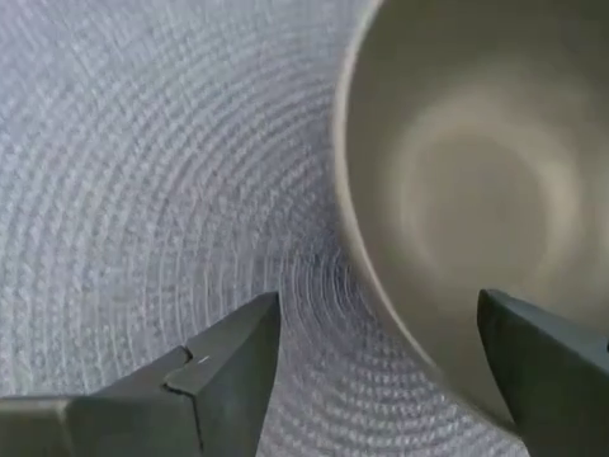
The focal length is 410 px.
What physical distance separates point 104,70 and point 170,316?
0.10 m

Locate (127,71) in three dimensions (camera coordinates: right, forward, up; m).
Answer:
(-0.068, 0.164, 0.060)

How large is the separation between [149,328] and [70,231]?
0.143ft

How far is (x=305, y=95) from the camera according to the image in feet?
0.56

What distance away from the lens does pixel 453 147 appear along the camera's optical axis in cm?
15.7

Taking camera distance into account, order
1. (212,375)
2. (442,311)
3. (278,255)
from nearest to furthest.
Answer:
(212,375) < (442,311) < (278,255)

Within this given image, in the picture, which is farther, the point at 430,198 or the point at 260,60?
the point at 260,60

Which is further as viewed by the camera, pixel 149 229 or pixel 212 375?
pixel 149 229

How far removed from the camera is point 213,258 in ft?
0.51

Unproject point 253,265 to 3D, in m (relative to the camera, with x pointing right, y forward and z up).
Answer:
(-0.019, 0.156, -0.014)

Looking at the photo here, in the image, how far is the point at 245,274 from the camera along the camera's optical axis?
0.508 feet

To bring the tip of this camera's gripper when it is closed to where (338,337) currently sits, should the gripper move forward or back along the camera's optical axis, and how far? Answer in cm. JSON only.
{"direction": "forward", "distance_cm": 4.7}

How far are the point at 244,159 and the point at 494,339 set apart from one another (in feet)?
0.37

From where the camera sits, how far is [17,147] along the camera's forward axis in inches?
6.01

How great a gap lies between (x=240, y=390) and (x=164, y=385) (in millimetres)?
18

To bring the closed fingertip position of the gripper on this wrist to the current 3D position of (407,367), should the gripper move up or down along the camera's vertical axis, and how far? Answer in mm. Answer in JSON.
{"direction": "down", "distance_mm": 34}

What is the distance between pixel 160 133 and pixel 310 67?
0.220 ft

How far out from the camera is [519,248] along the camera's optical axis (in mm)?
150

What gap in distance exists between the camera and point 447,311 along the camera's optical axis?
13.8 centimetres

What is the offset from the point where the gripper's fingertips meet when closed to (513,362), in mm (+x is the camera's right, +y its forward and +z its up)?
(26, -23, -9)

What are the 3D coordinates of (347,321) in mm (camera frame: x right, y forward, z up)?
(16, 156, -36)

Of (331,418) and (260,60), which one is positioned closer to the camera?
(331,418)

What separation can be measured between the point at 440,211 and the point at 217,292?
0.09 m

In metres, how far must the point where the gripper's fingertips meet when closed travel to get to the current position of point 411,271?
0.04

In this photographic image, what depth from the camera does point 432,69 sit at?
5.62 inches

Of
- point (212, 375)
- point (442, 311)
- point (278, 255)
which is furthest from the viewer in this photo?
point (278, 255)

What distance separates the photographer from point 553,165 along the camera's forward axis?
155mm
